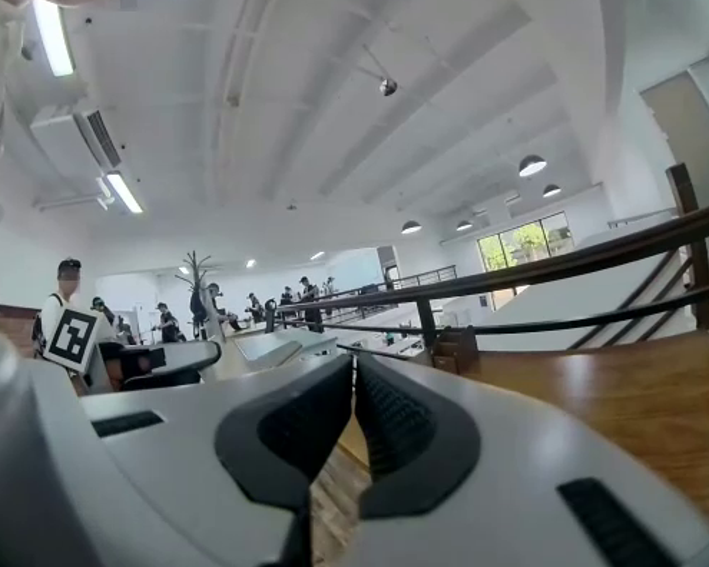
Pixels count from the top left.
Farther one, the surface at 340,106 or the surface at 373,199? -> the surface at 373,199
Which of these two is further from the camera: the surface at 204,287, the surface at 381,100? -> the surface at 381,100
Find the distance between the surface at 215,126 and the camera. Use metres. -> about 2.16m
Is the surface at 454,192 at less than 3m from the camera? -> no
Can you measure the surface at 340,106 to the surface at 454,192 (metres)? -> about 4.61m
What's the camera depth reading for the surface at 522,254 (metres)? -> about 5.67m
Estimate the real-world distance between the surface at 381,100 and the surface at 373,199. Use metres. -> about 3.26m
Let me check the distance from the surface at 522,254 to the surface at 215,126. Use metres. -> about 8.04m
